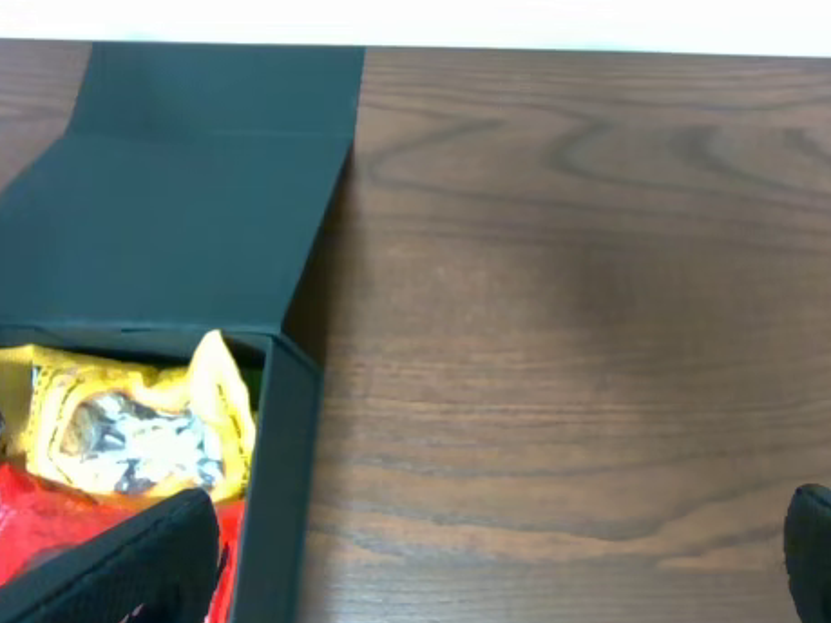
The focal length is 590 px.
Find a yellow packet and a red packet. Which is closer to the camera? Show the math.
Yellow packet: at (133, 431), depth ≈ 28.9 cm
Red packet: at (33, 518), depth ≈ 26.2 cm
Compare the depths: 26.2 < 28.9
Closer: red packet
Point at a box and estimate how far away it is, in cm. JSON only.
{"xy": [138, 247], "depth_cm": 31.5}
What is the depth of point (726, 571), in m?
0.321
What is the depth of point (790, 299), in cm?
37.1
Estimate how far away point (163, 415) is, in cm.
29.1
